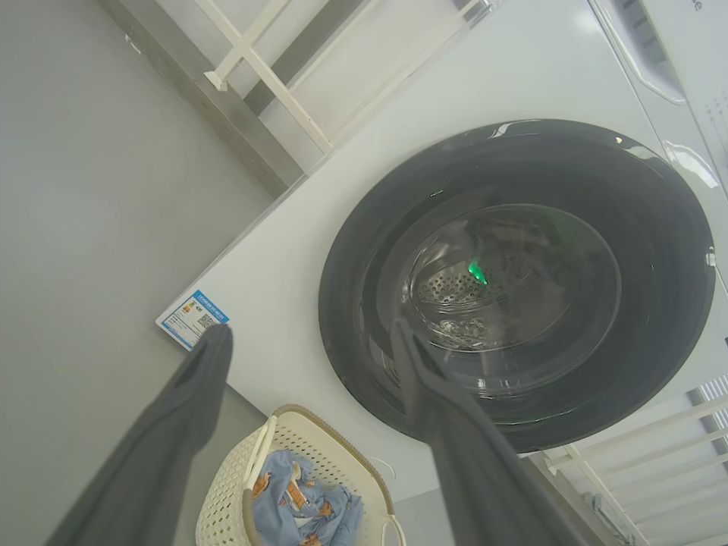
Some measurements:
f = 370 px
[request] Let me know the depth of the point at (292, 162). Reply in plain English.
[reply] That's 1.34 m.
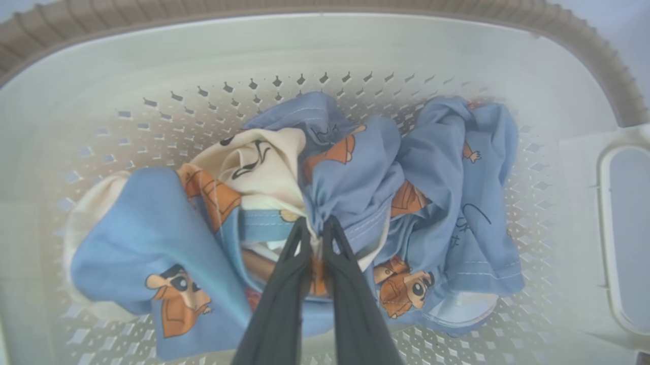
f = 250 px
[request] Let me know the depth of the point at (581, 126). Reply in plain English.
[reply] That's 0.13 m.
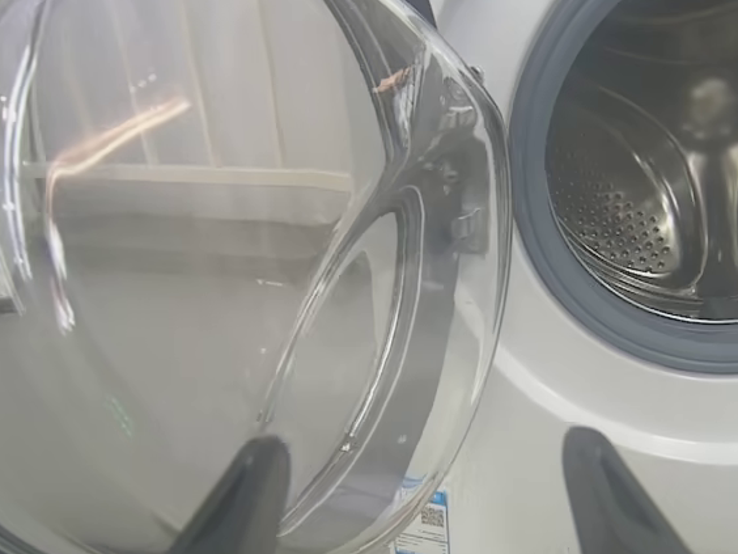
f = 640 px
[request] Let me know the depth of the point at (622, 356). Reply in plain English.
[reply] That's 0.52 m.
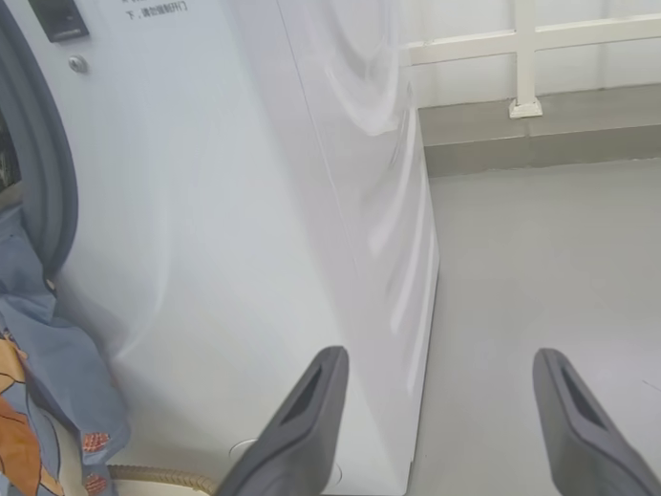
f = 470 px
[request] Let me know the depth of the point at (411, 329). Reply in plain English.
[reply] That's 0.51 m.
